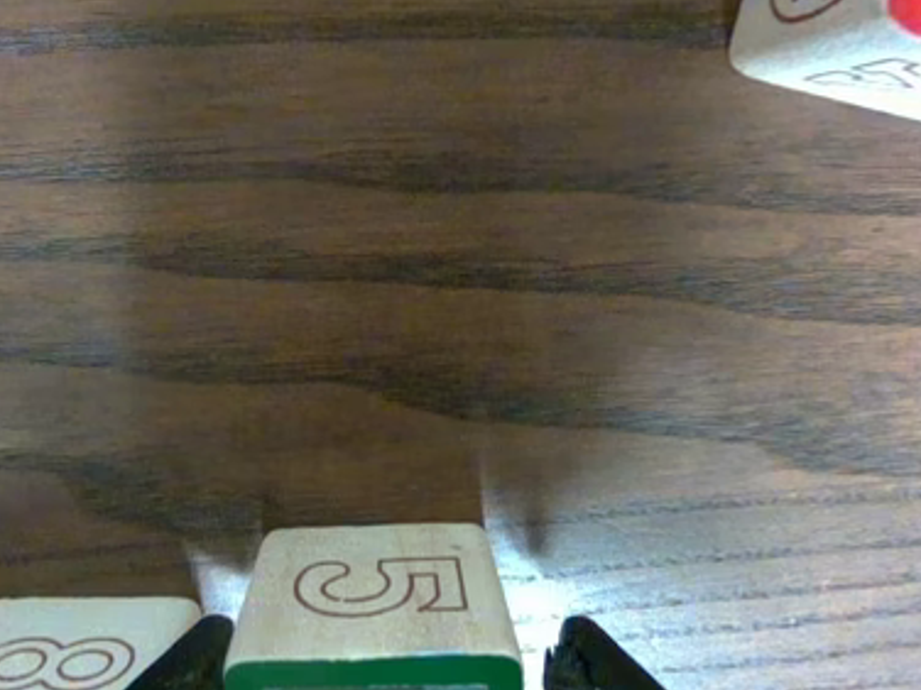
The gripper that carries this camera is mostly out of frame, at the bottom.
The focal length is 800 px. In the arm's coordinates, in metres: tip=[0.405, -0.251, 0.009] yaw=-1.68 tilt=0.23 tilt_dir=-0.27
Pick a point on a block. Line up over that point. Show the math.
Block: at (373, 676)
Where the gripper would land: (380, 663)
Offset right in the picture ≈ -0.001 m
Offset up in the picture ≈ 0.010 m
Picture right, in the arm's axes = (cos(yaw), sin(yaw)) = (cos(-1.68), sin(-1.68)) = (-0.109, -0.994)
Picture up, in the arm's axes = (-sin(yaw), cos(yaw)) = (0.994, -0.109)
Move = offset right × picture right + offset up × picture up = -0.001 × (-0.109, -0.994) + 0.010 × (0.994, -0.109) = (0.010, 0.000) m
Goal = tip + move = (0.405, -0.251) + (0.010, 0.000) = (0.415, -0.251) m
Length of the move = √(0.010² + 0.000²) = 0.010 m
Lined up already (within 0.02 m)? 0.010 < 0.02, so yes
